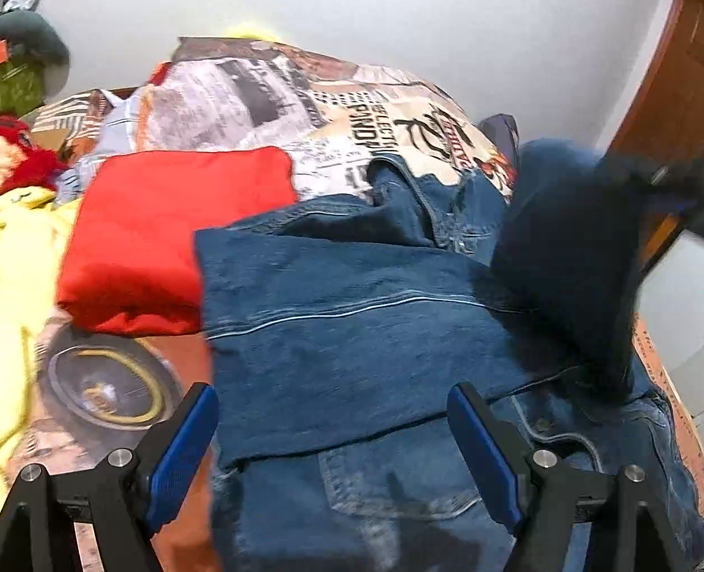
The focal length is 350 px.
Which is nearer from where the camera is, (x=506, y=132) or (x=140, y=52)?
(x=140, y=52)

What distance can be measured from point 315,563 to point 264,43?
82.4 cm

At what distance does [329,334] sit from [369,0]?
57.02 inches

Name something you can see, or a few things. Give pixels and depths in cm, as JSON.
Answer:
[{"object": "patterned bedspread", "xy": [388, 102], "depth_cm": 61.0}]

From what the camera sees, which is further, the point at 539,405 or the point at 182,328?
the point at 182,328

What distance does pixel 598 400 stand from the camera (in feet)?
0.809

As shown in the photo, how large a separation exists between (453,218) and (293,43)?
1279 mm

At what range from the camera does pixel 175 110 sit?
44.2 centimetres

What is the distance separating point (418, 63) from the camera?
51.45 inches

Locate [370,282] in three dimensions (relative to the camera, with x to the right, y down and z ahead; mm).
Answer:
(15, -3, 290)

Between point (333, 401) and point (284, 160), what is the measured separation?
25.9cm

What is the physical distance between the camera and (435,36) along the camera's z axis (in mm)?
1203

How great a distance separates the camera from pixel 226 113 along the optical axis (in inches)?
18.90

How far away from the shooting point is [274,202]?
0.319 metres

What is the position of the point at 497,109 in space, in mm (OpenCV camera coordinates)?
(767, -919, 1522)

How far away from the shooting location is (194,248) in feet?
0.872

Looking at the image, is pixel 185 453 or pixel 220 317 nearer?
pixel 185 453

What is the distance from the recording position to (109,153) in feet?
1.325
